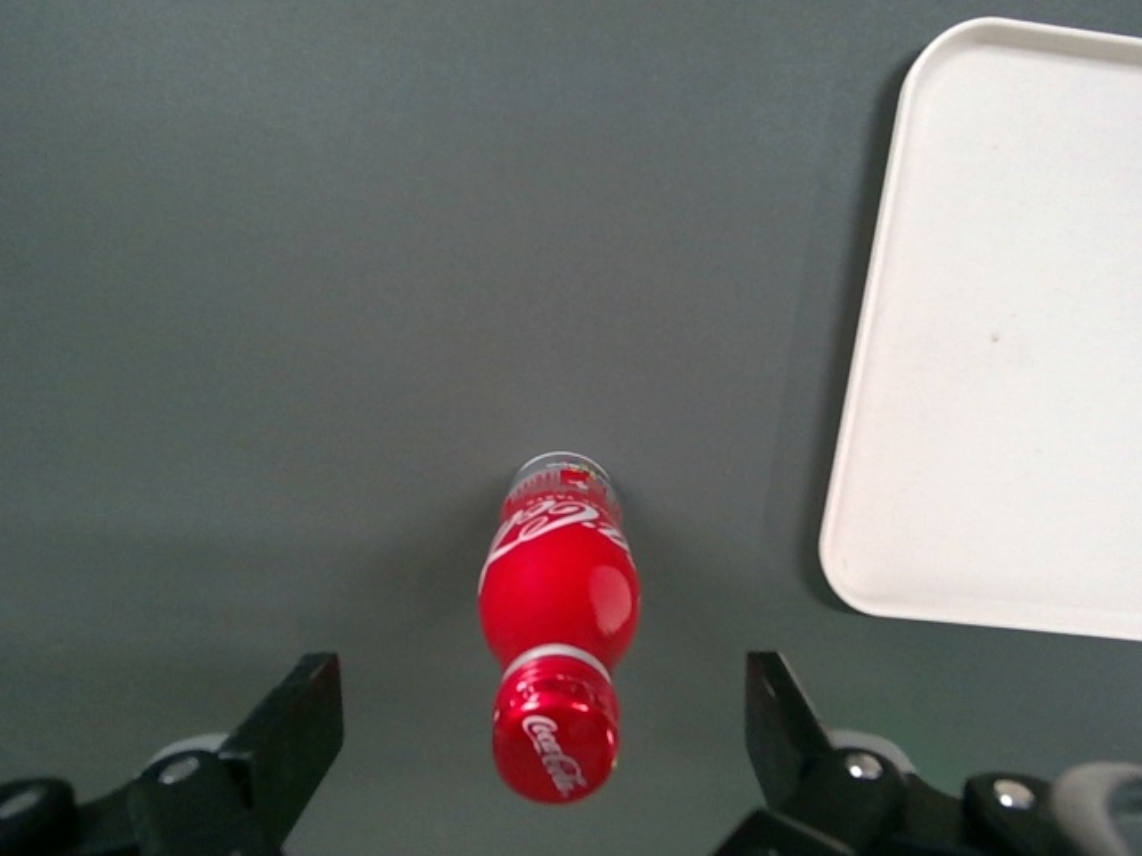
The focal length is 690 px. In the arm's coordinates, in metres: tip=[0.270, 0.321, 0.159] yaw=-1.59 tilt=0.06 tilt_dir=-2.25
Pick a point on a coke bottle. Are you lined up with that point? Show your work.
Coke bottle: at (557, 578)
Going straight down, the gripper lands at: (538, 605)
Error right in the image ≈ 0.006 m
Error up in the image ≈ 0.004 m
Image right, in the arm's axes = (cos(yaw), sin(yaw)) = (cos(-1.59), sin(-1.59)) = (-0.019, -1.000)
Image up, in the arm's axes = (-sin(yaw), cos(yaw)) = (1.000, -0.019)
Move = error right · image right + error up · image up = 0.006 · (-0.019, -1.000) + 0.004 · (1.000, -0.019) = (0.004, -0.006) m
Goal = tip + move = (0.270, 0.321) + (0.004, -0.006) = (0.274, 0.315) m
Length of the move = √(0.004² + (-0.006)²) = 0.007 m
Lined up (within 0.02 m)? 0.007 < 0.02, so yes
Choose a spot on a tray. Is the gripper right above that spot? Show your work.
Tray: at (985, 503)
Going straight down, the gripper lands at: (538, 605)
Error right in the image ≈ 0.214 m
Error up in the image ≈ -0.017 m (measured in the arm's xy plane; from this camera angle, the point appears above the landing spot)
Image right, in the arm's axes = (cos(yaw), sin(yaw)) = (cos(-1.59), sin(-1.59)) = (-0.019, -1.000)
Image up, in the arm's axes = (-sin(yaw), cos(yaw)) = (1.000, -0.019)
Move = error right · image right + error up · image up = 0.214 · (-0.019, -1.000) + (-0.017) · (1.000, -0.019) = (-0.021, -0.214) m
Goal = tip + move = (0.270, 0.321) + (-0.021, -0.214) = (0.249, 0.107) m
Length of the move = √((-0.021)² + (-0.214)²) = 0.215 m
Lined up (within 0.02 m)? 0.215 ≥ 0.02, so no
